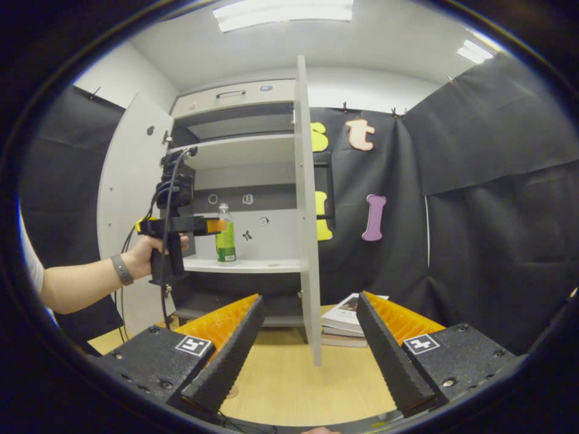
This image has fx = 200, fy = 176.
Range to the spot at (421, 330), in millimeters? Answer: 71 millimeters
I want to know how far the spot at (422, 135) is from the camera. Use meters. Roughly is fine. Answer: 0.93 meters
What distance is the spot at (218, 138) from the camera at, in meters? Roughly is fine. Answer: 0.85 meters
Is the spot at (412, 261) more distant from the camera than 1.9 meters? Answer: Nope
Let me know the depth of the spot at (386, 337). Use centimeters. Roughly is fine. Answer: 7 centimeters
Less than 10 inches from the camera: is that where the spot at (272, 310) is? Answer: Nope
